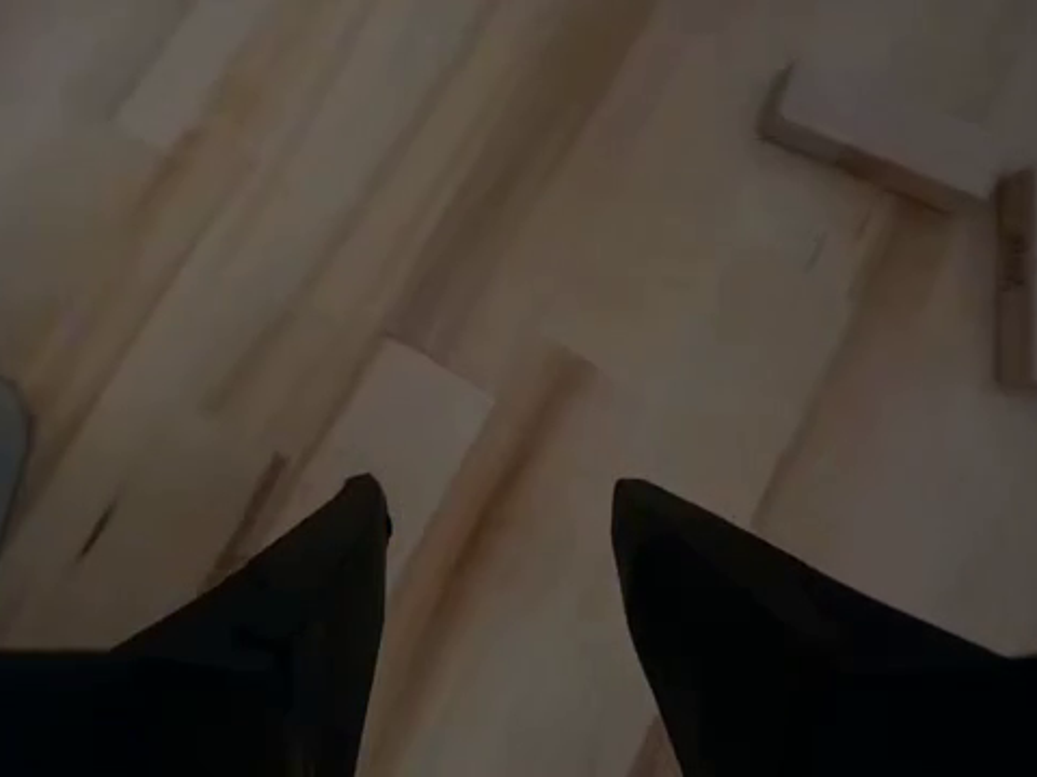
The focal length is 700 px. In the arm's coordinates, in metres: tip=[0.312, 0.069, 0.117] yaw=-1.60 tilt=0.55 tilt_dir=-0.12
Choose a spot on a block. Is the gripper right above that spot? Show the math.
Block: pixel (906, 147)
Going straight down, the gripper lands at: (457, 525)
Error right in the picture: about 0.153 m
Error up in the picture: about 0.126 m
Picture right, in the arm's axes = (cos(yaw), sin(yaw)) = (cos(-1.60), sin(-1.60)) = (-0.029, -1.000)
Picture up, in the arm's axes = (-sin(yaw), cos(yaw)) = (1.000, -0.029)
Move = error right * picture right + error up * picture up = 0.153 * (-0.029, -1.000) + 0.126 * (1.000, -0.029) = (0.122, -0.157) m
New position = tip + move = (0.312, 0.069) + (0.122, -0.157) = (0.434, -0.088) m
Distance to move = sqrt(0.122^2 + (-0.157)^2) = 0.199 m
Lined up (within 0.02 m)? 0.199 >= 0.02, so no
